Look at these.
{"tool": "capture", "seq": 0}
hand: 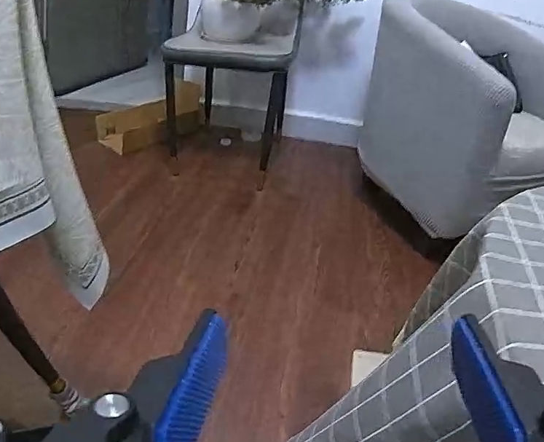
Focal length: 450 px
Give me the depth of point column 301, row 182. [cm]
149.6 cm
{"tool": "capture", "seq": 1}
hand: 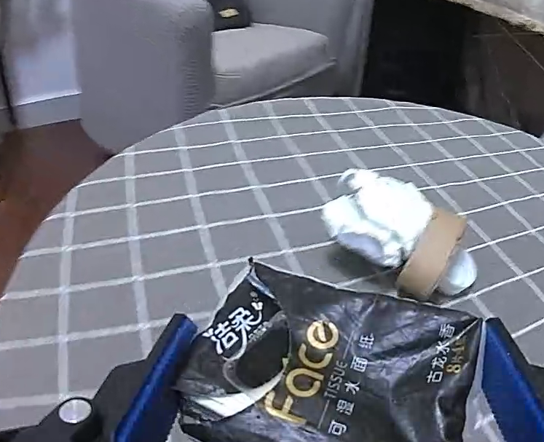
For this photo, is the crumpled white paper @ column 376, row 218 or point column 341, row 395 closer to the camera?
Point column 341, row 395
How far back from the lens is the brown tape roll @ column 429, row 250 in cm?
20.1 cm
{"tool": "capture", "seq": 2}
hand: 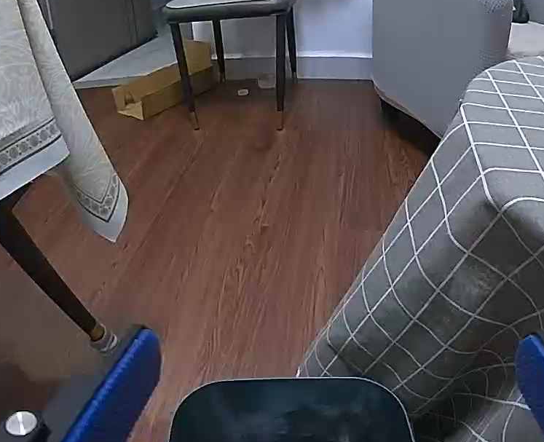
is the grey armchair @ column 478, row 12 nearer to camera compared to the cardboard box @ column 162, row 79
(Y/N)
Y
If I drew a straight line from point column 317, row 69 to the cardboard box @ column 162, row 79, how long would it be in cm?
62.7 cm
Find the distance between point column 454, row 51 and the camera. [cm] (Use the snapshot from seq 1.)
156.1 cm
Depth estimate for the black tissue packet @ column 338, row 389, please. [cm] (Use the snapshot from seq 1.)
9.9 cm
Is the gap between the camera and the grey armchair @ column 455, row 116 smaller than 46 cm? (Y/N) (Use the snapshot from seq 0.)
N
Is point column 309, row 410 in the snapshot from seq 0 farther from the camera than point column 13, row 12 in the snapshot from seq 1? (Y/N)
N
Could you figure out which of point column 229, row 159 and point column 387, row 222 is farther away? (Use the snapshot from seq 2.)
Point column 229, row 159
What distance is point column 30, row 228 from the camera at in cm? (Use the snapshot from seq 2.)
114.1 cm
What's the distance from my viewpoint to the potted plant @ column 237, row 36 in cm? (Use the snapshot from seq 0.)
132.9 cm
